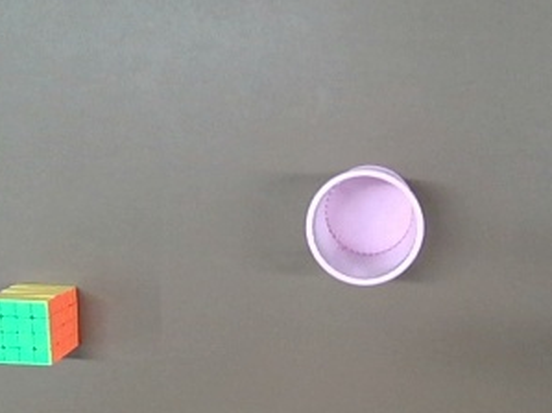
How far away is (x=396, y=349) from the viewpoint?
65.4 centimetres

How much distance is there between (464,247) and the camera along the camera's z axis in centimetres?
63.3

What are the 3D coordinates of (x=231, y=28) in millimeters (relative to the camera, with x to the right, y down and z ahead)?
(-38, -155, 645)

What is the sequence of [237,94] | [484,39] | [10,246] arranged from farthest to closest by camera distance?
[10,246], [237,94], [484,39]

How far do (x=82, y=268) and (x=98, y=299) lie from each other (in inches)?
1.33

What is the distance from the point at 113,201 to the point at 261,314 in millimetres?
173

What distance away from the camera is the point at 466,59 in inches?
24.20

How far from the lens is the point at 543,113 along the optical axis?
60.9 centimetres

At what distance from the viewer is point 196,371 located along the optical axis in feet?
2.257

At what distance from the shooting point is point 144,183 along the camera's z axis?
0.674 meters

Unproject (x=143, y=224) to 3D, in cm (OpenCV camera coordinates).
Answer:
(-12.3, 1.7, 67.9)

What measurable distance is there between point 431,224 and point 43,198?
1.186ft

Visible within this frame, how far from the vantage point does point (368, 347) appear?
0.658 m

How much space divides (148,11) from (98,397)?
0.369 m

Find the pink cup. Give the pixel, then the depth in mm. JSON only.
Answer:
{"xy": [366, 225], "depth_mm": 638}

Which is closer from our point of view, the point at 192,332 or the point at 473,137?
the point at 473,137

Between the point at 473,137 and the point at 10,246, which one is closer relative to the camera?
the point at 473,137

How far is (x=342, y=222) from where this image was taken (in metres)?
0.641
